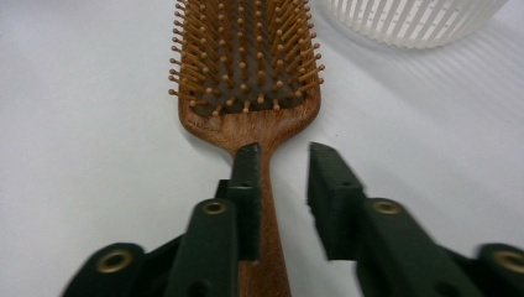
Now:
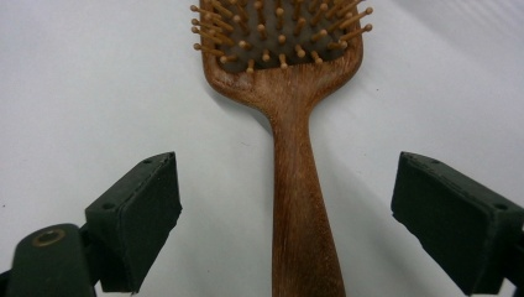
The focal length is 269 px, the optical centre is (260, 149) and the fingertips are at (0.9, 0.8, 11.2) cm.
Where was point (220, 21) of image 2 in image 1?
[194, 72]
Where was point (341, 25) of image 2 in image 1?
[299, 78]
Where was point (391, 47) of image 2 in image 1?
[348, 98]
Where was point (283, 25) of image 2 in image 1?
[249, 76]
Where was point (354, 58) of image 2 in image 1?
[311, 106]
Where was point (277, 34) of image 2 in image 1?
[241, 83]
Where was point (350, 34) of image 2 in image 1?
[306, 85]
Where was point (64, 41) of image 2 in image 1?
[59, 84]
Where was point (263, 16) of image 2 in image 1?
[231, 69]
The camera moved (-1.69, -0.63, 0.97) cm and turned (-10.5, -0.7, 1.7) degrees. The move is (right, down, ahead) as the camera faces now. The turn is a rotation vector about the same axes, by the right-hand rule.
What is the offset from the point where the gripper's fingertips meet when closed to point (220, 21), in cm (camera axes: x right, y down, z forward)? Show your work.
In image 1: (194, 72)
Lens distortion: small
With the camera's turn undone = (194, 72) rotated by (10.5, 0.7, -1.7) degrees = (190, 18)
Parallax in x = 190 - 220 = -30 px
Pixels from centre = 190 - 260 = -70 px
Depth = (focal length * move right - pixels from centre * move ahead) / parallax = (269 * (-1.69) - (-70) * 0.97) / (-30) = (-454.61 - (-67.9)) / (-30) = -386.71 / (-30) = 12.9 cm
Right of the camera = (x - centre x) * depth / focal length = (220 - 260) * 12.9 / 269 = -1.9 cm
Down from the camera = (y - centre y) * depth / focal length = (21 - 149) * 12.9 / 269 = -6.1 cm
From the fingertips = (right, down, depth) - fingertips = (-1.9, -6.1, 12.9) - (0.9, 0.8, 11.2) = (-2.8, -6.9, 1.7) cm
Would closing now pinch that exact spot? no
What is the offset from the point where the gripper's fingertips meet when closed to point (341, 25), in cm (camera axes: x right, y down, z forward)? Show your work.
In image 1: (299, 78)
Lens distortion: small
With the camera's turn undone = (299, 78) rotated by (10.5, 0.7, -1.7) degrees = (302, 20)
Parallax in x = 302 - 341 = -39 px
Pixels from centre = 302 - 260 = 42 px
Depth = (focal length * move right - pixels from centre * move ahead) / parallax = (269 * (-1.69) - 42 * 0.97) / (-39) = (-454.61 - 40.74) / (-39) = -495.35 / (-39) = 12.7 cm
Right of the camera = (x - centre x) * depth / focal length = (341 - 260) * 12.7 / 269 = 3.8 cm
Down from the camera = (y - centre y) * depth / focal length = (25 - 149) * 12.7 / 269 = -5.9 cm
From the fingertips = (right, down, depth) - fingertips = (3.8, -5.9, 12.7) - (0.9, 0.8, 11.2) = (2.9, -6.7, 1.5) cm
Would closing now pinch that exact spot? no
